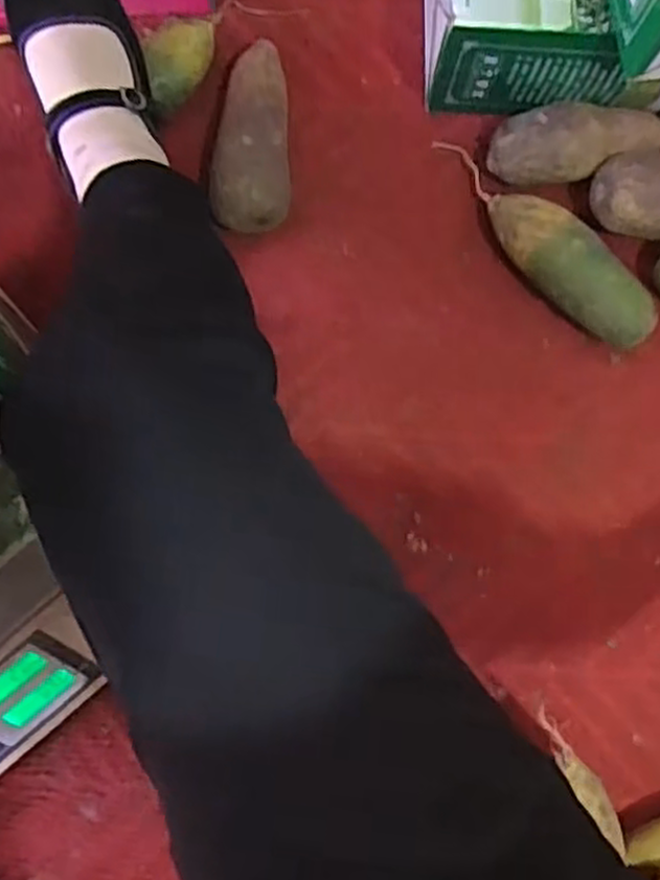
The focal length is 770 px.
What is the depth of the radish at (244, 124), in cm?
65.4
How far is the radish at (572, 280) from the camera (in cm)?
65.8
